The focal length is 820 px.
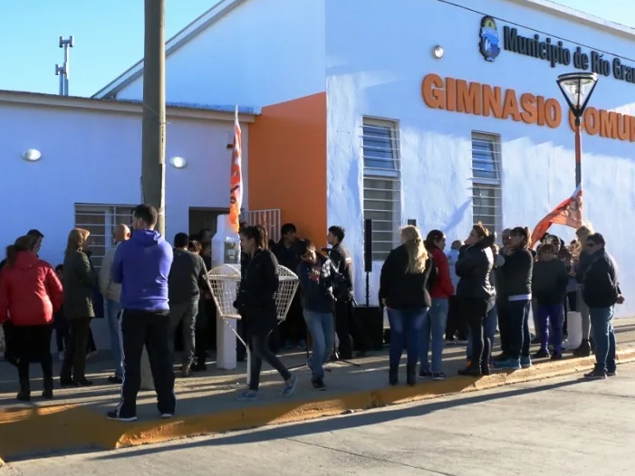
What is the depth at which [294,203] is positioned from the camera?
13471 mm

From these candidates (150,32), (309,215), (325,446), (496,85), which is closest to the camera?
(325,446)

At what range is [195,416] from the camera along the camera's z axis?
738 cm

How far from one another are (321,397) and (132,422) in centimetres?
211

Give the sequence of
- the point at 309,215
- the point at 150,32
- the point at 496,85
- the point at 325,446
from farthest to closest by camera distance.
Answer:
the point at 496,85, the point at 309,215, the point at 150,32, the point at 325,446

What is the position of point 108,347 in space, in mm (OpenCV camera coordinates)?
(-3255, 1696, 12480)

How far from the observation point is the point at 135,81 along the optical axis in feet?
62.7

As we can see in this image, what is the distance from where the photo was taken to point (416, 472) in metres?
5.92

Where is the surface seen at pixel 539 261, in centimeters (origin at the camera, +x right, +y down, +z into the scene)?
(302, 33, 1127)

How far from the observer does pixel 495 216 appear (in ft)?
51.4

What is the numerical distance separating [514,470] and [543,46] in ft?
40.9

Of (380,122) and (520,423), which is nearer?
(520,423)

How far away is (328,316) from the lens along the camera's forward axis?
909 cm

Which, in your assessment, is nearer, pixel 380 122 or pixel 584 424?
pixel 584 424

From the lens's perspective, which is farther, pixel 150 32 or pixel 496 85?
pixel 496 85

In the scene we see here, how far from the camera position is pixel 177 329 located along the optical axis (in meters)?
10.7

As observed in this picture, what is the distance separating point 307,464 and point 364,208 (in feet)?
25.6

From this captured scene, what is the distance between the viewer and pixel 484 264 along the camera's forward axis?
9.50 metres

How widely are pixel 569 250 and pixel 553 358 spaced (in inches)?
73.2

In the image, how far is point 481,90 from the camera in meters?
15.4

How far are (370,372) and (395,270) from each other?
5.95 feet

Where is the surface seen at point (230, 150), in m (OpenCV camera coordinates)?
(-1.46, -1.46, 13.67)

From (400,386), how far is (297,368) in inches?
67.6
